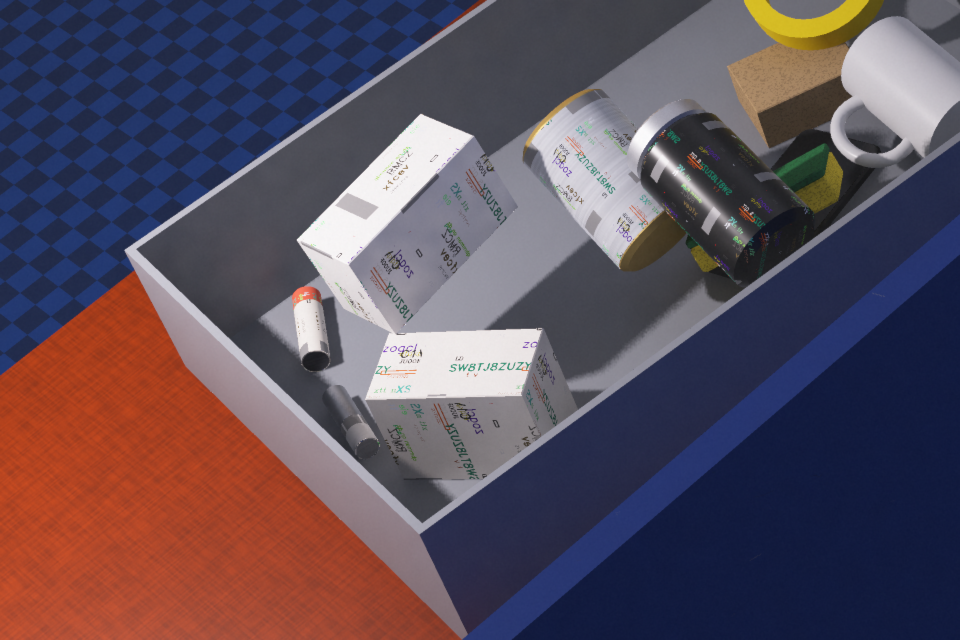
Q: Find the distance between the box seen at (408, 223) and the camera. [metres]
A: About 2.3 m
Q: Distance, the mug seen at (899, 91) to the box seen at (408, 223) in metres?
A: About 0.4 m
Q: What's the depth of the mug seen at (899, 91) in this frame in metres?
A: About 2.4 m
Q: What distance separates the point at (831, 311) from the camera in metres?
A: About 2.3 m
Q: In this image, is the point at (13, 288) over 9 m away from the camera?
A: No
